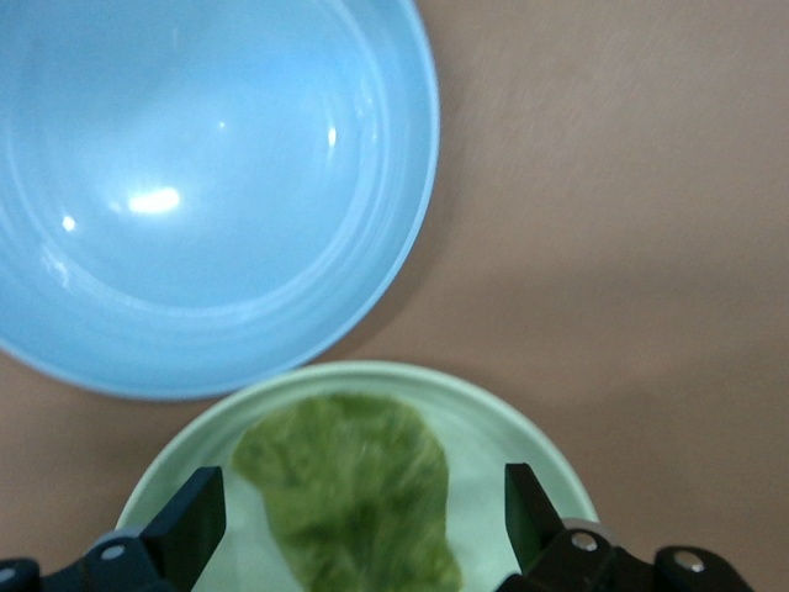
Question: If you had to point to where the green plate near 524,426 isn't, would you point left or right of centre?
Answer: left

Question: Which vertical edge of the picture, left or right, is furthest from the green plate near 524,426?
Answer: left

